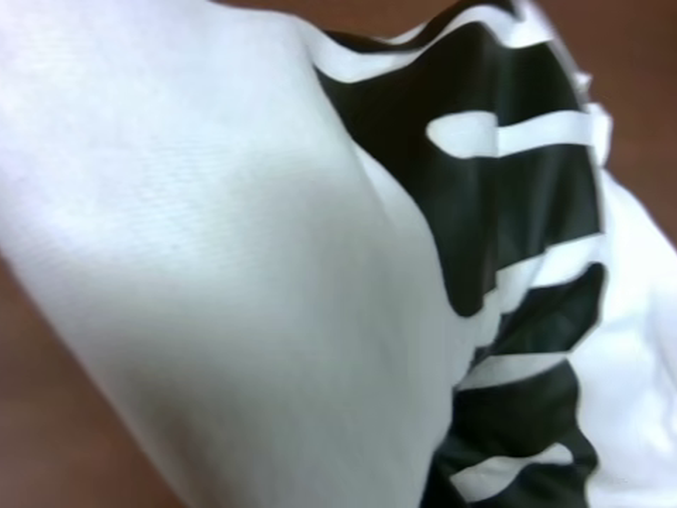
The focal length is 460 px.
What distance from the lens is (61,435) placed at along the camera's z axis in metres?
0.108

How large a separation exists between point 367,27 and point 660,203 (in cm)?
18.8

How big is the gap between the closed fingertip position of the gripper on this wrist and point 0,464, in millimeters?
79

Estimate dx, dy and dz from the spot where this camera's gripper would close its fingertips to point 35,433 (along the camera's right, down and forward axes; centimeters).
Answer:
(-7.3, 0.7, 1.1)

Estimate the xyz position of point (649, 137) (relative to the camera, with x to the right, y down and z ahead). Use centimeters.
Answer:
(19.3, -7.2, 27.1)

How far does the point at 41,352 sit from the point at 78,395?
0.014 meters

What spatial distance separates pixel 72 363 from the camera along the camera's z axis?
114 mm

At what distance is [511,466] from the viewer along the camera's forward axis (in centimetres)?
13.9

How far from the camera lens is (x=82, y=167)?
0.074 metres

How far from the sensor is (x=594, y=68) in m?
0.276

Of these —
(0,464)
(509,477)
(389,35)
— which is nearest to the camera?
(0,464)

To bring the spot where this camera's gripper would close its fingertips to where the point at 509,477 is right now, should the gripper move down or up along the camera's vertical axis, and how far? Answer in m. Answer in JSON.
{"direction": "down", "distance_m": 0.035}

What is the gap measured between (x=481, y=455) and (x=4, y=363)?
0.427ft

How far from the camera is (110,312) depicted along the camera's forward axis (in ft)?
0.236

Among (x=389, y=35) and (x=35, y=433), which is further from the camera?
(x=389, y=35)

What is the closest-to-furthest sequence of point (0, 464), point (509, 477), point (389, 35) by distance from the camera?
point (0, 464)
point (509, 477)
point (389, 35)

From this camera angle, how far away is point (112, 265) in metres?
0.072

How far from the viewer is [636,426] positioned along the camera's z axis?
0.530ft

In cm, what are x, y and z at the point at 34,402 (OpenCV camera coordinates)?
(-7.0, 3.4, 10.8)

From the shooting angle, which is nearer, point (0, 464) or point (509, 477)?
point (0, 464)

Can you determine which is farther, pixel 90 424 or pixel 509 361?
pixel 509 361

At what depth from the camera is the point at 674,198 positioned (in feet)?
0.837

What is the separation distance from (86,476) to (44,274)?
0.197ft

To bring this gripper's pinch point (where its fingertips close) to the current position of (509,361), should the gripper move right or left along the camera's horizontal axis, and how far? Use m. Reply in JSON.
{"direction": "right", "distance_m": 0.050}

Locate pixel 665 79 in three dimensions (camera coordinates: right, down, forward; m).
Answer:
(0.233, -0.125, 0.311)
